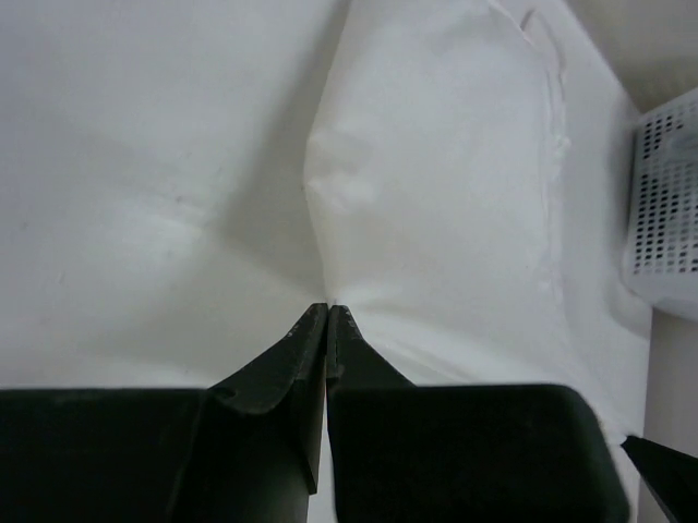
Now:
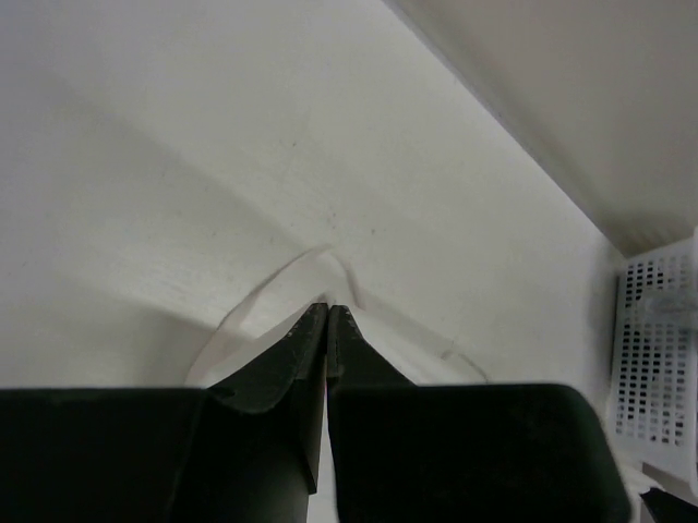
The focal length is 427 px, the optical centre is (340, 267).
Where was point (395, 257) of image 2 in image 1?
[440, 70]
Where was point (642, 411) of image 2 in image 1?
[660, 249]
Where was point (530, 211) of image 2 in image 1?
[557, 50]
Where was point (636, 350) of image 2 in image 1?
[654, 196]
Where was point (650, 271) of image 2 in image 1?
[669, 119]
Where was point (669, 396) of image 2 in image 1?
[686, 230]
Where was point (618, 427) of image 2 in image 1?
[636, 269]
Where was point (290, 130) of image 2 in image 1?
out of view
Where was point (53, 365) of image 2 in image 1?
[155, 113]
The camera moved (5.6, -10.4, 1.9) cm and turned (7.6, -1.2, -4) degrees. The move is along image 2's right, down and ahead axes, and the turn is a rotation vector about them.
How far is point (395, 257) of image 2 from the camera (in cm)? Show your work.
In image 1: (440, 70)
Lens distortion: small
Without the rotation = (440, 70) rotated by (-7.6, 1.2, 4) degrees = (455, 141)
Shift in y = 141 − 257 = -116 px
Pixels from centre = 141 − 267 = -126 px
Depth = (focal length × move down − pixels from centre × move ahead) / shift = (427 × (-10.4) − (-126) × 1.9) / (-116) = (-4440.8 − (-239.4)) / (-116) = -4201.4 / (-116) = 36.2 cm
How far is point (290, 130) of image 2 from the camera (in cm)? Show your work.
In image 1: out of view, so can't triangulate
Depth by eye ≈ 30.2 cm
